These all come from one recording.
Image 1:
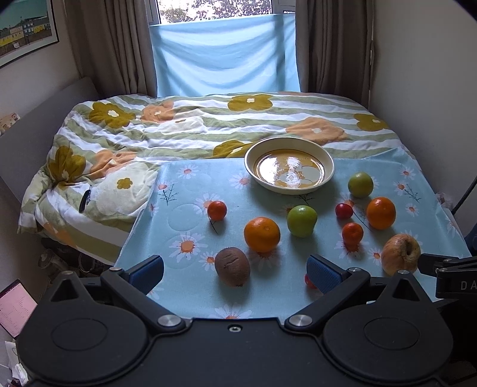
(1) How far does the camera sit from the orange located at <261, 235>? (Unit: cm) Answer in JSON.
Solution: {"result_cm": 33.4}
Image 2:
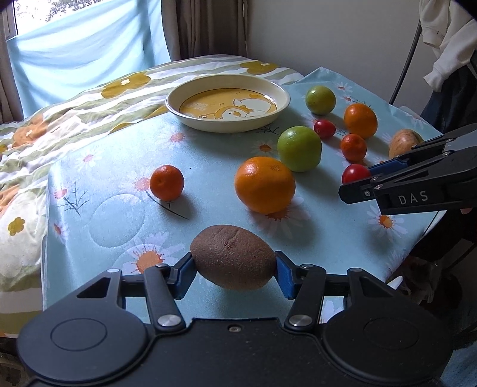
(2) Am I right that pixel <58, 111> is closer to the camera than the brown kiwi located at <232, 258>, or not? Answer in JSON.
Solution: {"result": false}
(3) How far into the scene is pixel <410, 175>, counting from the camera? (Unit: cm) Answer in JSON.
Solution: {"result_cm": 10.1}
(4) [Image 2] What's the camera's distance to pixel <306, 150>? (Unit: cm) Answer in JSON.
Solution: {"result_cm": 22.9}
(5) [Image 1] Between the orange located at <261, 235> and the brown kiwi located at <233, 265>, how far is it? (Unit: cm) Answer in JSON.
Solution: {"result_cm": 6.5}
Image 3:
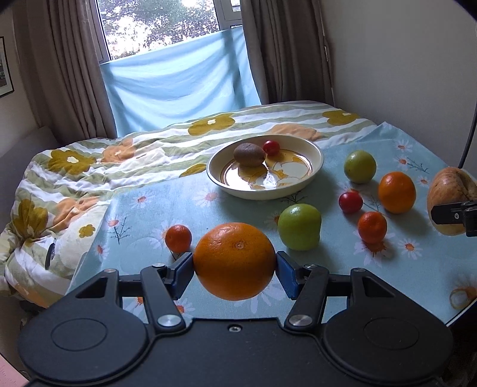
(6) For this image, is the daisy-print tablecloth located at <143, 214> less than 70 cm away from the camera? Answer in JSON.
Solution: {"result": true}
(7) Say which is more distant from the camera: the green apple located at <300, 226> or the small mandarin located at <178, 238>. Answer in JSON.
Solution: {"result": "small mandarin"}
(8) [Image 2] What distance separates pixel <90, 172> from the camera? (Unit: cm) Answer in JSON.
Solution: {"result_cm": 26.4}
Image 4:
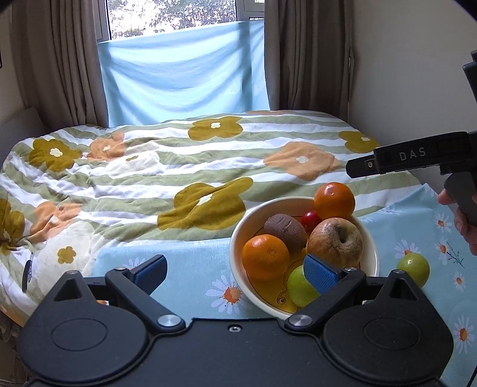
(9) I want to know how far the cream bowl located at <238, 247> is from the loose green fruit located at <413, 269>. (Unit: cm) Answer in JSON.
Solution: {"result_cm": 24.2}
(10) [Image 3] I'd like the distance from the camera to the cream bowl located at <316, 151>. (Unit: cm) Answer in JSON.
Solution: {"result_cm": 36.4}
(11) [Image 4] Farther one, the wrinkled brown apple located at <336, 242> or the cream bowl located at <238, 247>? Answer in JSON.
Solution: {"result": "cream bowl"}
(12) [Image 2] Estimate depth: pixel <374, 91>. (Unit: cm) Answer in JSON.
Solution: {"result_cm": 77.5}
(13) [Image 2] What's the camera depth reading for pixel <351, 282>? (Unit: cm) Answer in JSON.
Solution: {"result_cm": 8.4}
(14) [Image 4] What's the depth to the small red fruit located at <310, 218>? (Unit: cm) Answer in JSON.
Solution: {"result_cm": 31.2}
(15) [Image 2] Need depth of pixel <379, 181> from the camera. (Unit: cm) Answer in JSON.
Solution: {"result_cm": 12.9}
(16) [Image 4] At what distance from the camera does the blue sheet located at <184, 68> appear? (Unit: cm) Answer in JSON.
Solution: {"result_cm": 122.6}
